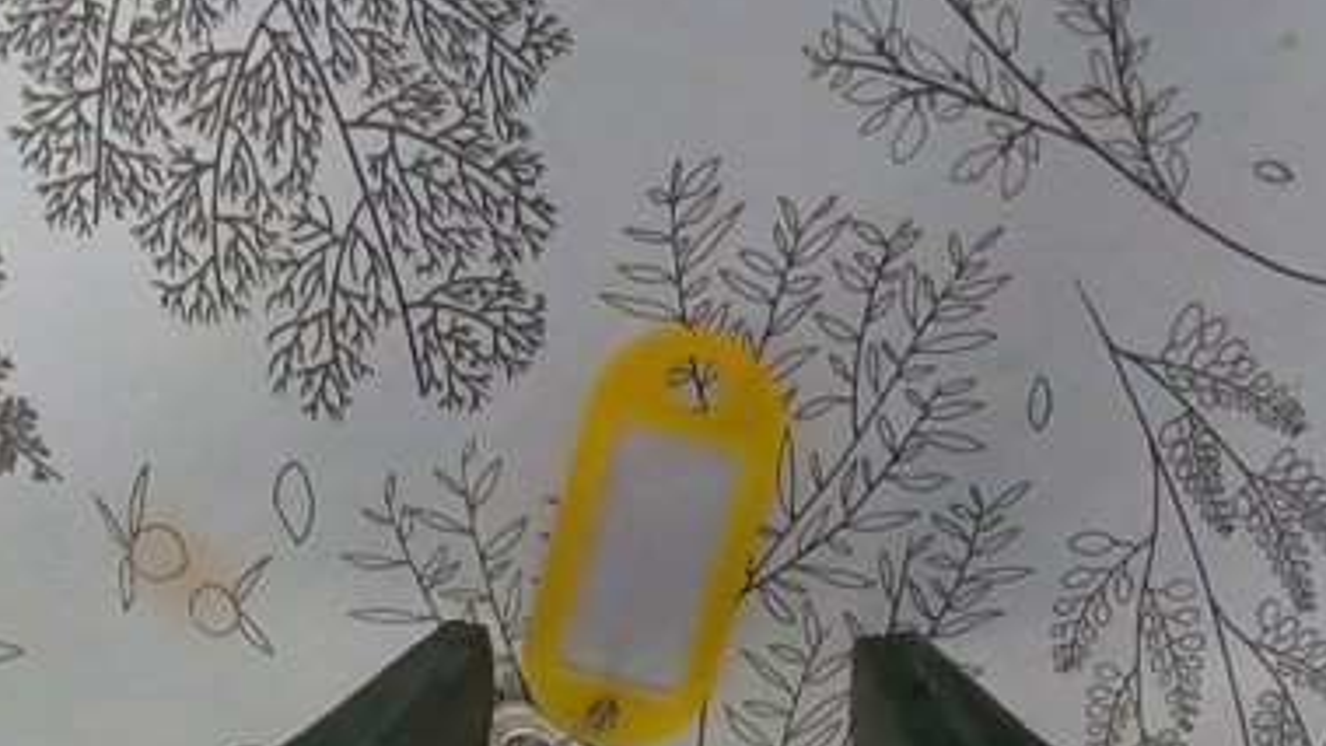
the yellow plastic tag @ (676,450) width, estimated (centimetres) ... 2
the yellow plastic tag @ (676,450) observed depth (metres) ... 0.15
